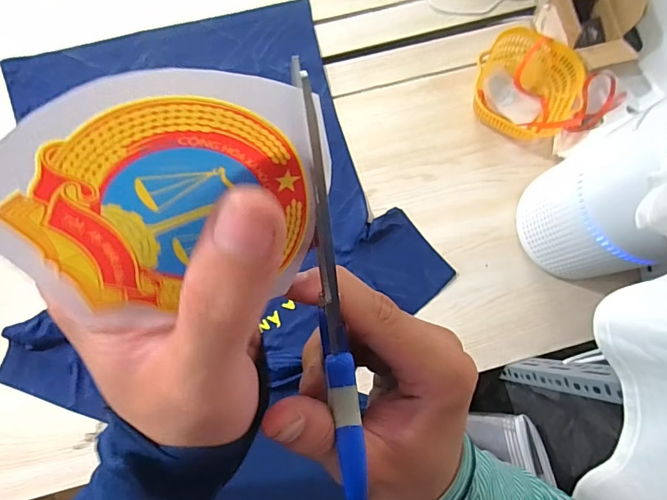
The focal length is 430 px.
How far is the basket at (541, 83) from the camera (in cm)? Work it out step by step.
Endpoints: (527, 26), (527, 142)
True size ≈ 19.9 cm
Apparent size = 142 - 26 = 116 px
Distance = focal length · true size / apparent size = 430 · 19.9 / 116 = 73.8 cm
